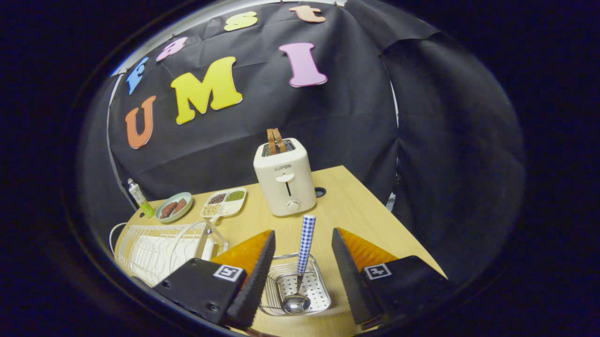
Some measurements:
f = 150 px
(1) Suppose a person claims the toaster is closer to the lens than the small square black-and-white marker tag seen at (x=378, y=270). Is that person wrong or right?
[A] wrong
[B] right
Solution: A
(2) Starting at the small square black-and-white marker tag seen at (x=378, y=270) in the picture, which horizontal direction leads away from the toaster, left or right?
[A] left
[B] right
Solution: B
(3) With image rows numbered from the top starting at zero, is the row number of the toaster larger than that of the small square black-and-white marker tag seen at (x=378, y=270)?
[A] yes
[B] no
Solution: B
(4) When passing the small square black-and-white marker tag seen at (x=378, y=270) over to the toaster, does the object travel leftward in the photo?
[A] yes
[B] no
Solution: A
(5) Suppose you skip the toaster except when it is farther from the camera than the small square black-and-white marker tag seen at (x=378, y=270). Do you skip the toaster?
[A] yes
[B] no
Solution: B
